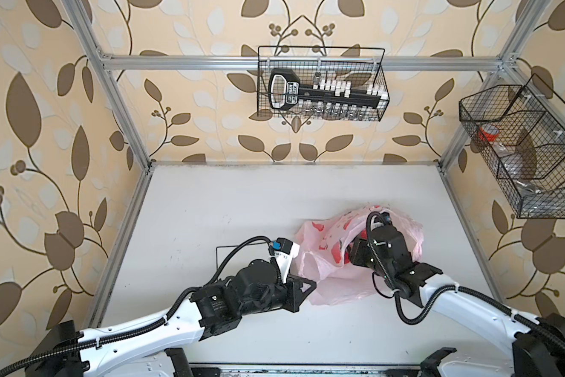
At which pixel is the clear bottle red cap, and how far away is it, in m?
(522, 170), 0.813 m
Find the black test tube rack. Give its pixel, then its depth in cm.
(325, 97), 86.6 cm
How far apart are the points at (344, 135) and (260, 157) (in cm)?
33.4
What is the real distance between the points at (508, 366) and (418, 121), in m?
0.823
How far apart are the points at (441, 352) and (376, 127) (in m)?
0.746
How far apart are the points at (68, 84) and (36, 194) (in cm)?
31.8
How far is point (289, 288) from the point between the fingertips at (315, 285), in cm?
10.6
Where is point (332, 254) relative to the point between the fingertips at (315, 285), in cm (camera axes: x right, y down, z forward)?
5.9, -5.3, 10.9
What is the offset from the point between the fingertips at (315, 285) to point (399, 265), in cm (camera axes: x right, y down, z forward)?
17.2, -6.1, -6.2
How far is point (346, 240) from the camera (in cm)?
78.8
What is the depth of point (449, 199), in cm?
112.4
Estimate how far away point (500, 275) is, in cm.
96.6
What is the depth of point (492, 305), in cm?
50.2
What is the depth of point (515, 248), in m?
0.905
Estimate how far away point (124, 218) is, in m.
1.135
